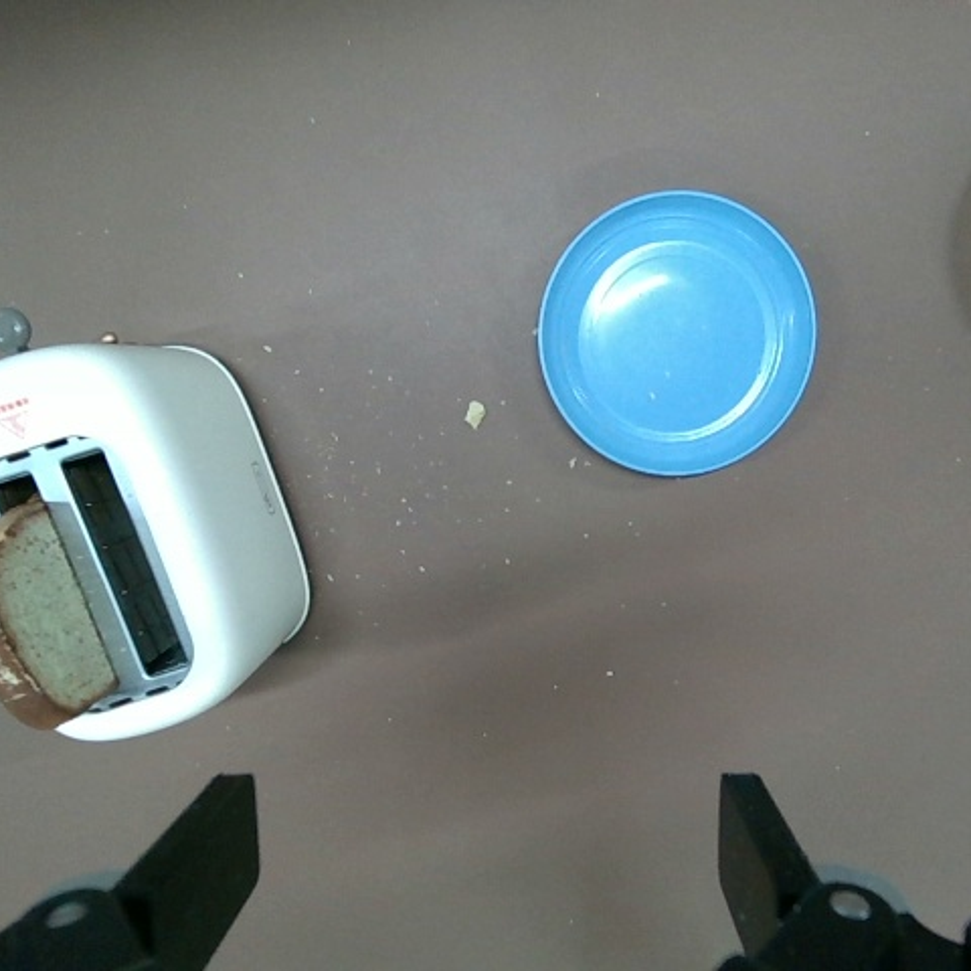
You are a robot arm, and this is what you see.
If you guide a person sharing the camera's view toward the slice located at (x=15, y=597) by clock directions, with 12 straight ahead, is it closer to 9 o'clock or 3 o'clock? Answer: 9 o'clock.
Scanning the image from right to left, would you reach the slice located at (x=15, y=597) before or after the gripper? Answer: After.
